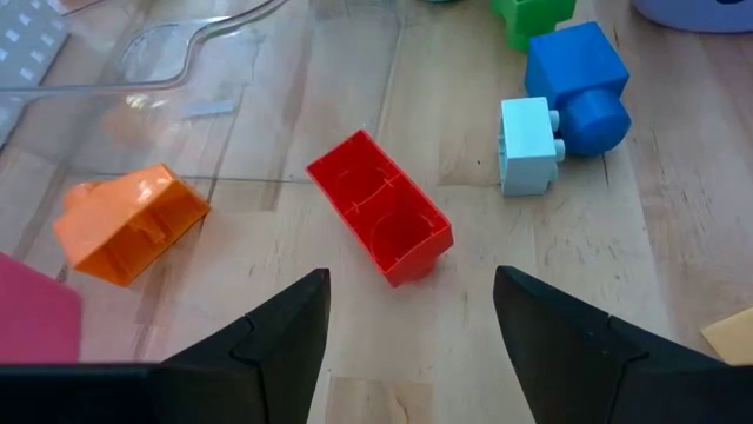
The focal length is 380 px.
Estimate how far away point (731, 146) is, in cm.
16.9
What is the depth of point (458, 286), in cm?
16.7
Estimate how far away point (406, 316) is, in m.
0.166
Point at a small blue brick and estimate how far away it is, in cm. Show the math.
Position in the image: (577, 71)
Edges: (546, 34), (619, 141)
Size in pixels = sqrt((619 - 546)**2 + (141 - 34)**2) = 130 px
Physical size ~ 6.1 cm
Distance = focal length * physical size / size in pixels = 380 * 6.1 / 130 = 17.8 cm
